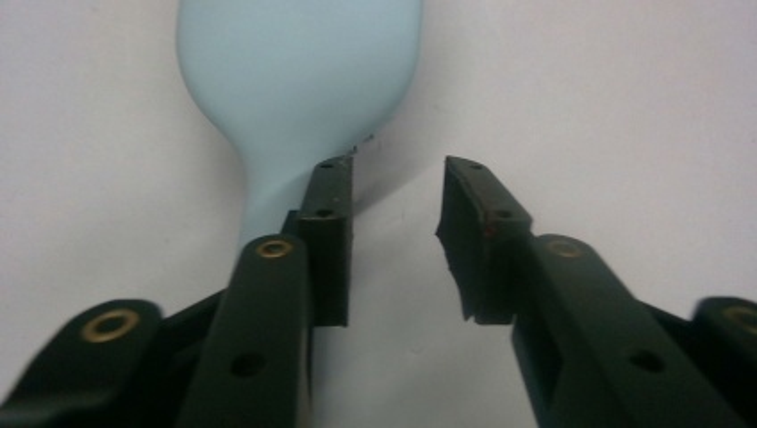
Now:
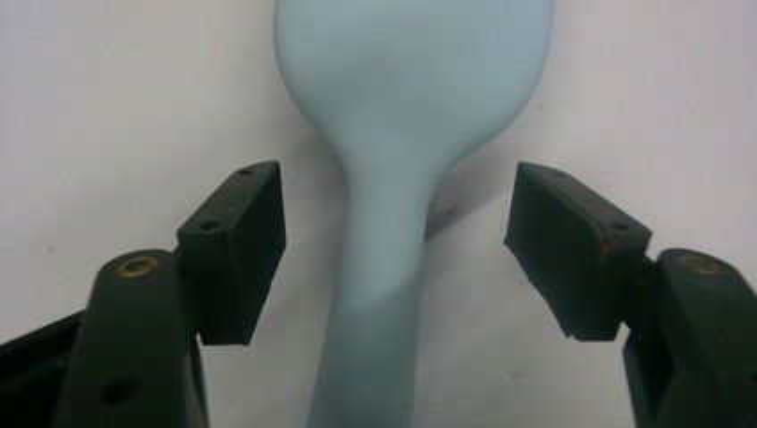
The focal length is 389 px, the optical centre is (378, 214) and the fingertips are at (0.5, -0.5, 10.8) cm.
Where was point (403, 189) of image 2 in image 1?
[295, 177]
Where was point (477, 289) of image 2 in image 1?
[384, 274]
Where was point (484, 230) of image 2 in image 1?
[388, 219]
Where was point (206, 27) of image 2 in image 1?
[131, 45]
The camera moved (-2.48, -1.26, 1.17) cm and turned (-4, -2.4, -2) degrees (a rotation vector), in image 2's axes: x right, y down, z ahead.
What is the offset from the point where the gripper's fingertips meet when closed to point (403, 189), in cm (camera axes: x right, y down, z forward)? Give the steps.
Same point in image 1: (295, 177)
Lens distortion: small
Without the rotation = (295, 177) rotated by (4, 2.4, 2) degrees = (313, 147)
Shift in x = 313 - 403 = -90 px
Pixels from centre = 313 - 378 = -65 px
Depth = (focal length × move right - pixels from centre × move ahead) / shift = (389 × (-2.48) - (-65) × 1.17) / (-90) = (-964.72 - (-76.05)) / (-90) = -888.67 / (-90) = 9.9 cm
Right of the camera = (x - centre x) × depth / focal length = (403 - 378) × 9.9 / 389 = 0.6 cm
Down from the camera = (y - centre y) × depth / focal length = (189 - 214) × 9.9 / 389 = -0.6 cm
Offset = (right, down, depth) - fingertips = (0.6, -0.6, 9.9) - (0.5, -0.5, 10.8) = (0.1, -0.1, -0.9) cm
Between the fingers? yes
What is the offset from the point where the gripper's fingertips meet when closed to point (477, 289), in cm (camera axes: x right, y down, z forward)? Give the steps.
Same point in image 1: (384, 274)
Lens distortion: small
Without the rotation = (384, 274) rotated by (4, 2.4, 2) degrees = (399, 247)
Shift in x = 399 - 477 = -78 px
Pixels from centre = 399 - 378 = 21 px
Depth = (focal length × move right - pixels from centre × move ahead) / shift = (389 × (-2.48) - 21 × 1.17) / (-78) = (-964.72 - 24.57) / (-78) = -989.29 / (-78) = 12.7 cm
Right of the camera = (x - centre x) × depth / focal length = (477 - 378) × 12.7 / 389 = 3.2 cm
Down from the camera = (y - centre y) × depth / focal length = (289 - 214) × 12.7 / 389 = 2.4 cm
Offset = (right, down, depth) - fingertips = (3.2, 2.4, 12.7) - (0.5, -0.5, 10.8) = (2.7, 2.9, 1.9) cm
Between the fingers? no
